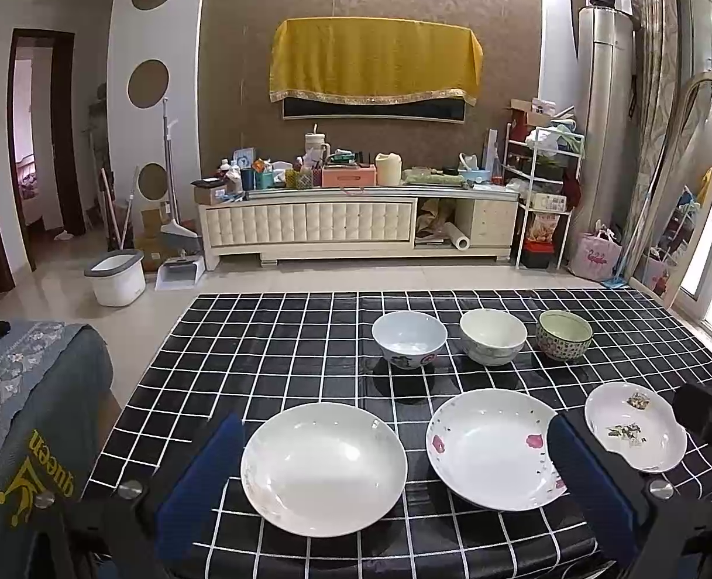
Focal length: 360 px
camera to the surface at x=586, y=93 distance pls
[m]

1.56

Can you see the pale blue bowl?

yes

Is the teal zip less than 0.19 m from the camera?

no teal zip in view

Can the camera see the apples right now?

no

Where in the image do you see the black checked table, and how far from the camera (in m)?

x=283, y=346, 0.59 m

